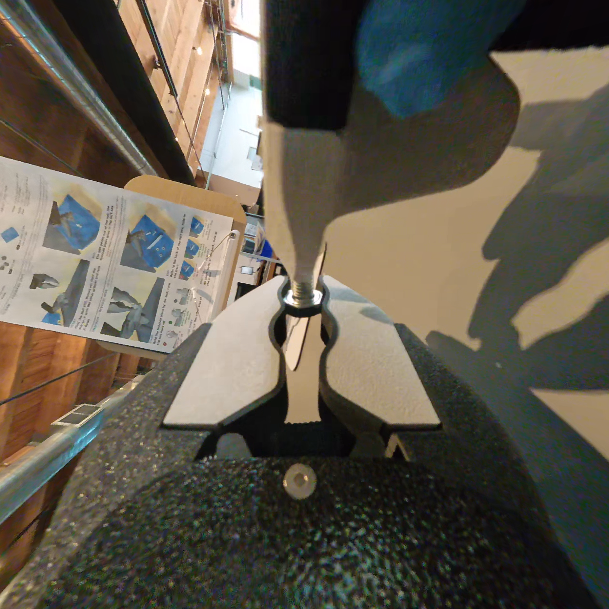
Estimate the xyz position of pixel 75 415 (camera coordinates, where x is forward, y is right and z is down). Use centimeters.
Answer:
(382.8, -332.3, 159.9)

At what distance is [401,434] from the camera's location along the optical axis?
61 millimetres

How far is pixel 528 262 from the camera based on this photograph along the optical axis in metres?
0.107

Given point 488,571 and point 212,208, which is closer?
point 488,571

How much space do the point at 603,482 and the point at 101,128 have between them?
3.987 metres

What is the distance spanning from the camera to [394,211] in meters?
0.231

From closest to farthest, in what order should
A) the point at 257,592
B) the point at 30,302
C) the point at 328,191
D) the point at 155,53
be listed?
the point at 257,592
the point at 328,191
the point at 30,302
the point at 155,53

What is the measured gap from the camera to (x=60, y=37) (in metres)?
2.329

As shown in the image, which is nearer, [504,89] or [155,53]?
[504,89]

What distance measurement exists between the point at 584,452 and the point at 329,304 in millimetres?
88

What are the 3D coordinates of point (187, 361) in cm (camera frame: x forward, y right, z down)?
(7.9, -3.5, 1.7)

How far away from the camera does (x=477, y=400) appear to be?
2.68 inches

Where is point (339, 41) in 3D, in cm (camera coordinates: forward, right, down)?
(4.0, 0.5, -4.0)

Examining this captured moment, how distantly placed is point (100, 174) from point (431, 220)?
4837 millimetres

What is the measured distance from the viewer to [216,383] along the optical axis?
0.072m

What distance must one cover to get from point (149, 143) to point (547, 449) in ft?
17.064

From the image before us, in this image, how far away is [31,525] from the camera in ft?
12.585

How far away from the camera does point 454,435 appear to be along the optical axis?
6.1 centimetres

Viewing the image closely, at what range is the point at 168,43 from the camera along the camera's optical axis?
15.756 feet

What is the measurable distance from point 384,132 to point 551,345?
0.093 m

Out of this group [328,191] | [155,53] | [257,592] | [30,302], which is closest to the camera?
[257,592]

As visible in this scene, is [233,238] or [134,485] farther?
[233,238]

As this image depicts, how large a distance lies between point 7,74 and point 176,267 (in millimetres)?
3685
